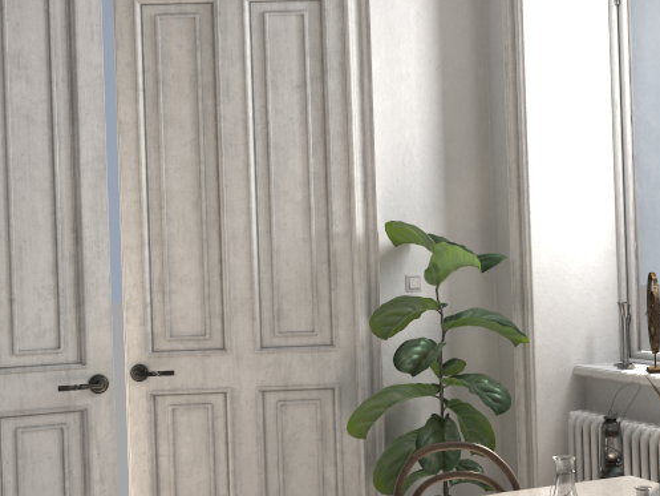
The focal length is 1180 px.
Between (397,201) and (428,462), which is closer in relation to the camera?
(428,462)

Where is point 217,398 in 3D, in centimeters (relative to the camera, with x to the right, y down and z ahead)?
(-51, 68, 545)

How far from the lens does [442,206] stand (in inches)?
218

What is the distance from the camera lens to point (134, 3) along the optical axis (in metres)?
5.46

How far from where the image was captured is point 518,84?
533 cm

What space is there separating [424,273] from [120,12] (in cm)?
183

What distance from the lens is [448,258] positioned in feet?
16.4

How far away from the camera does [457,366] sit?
5343 millimetres

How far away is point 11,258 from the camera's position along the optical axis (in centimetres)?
493

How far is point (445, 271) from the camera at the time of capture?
199 inches

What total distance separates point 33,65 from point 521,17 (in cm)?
211

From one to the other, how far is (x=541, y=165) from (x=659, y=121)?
0.56m

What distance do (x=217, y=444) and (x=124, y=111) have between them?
1.57m

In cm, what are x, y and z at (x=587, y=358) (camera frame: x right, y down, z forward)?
(119, 51, 536)

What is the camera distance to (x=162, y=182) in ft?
17.9

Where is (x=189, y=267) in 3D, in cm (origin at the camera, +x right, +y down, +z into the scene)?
(-63, 9, 547)

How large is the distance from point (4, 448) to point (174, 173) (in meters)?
1.41

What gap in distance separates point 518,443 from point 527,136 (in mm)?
1406

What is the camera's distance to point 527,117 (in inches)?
208

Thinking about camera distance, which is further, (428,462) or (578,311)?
(578,311)

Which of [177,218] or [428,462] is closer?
[428,462]
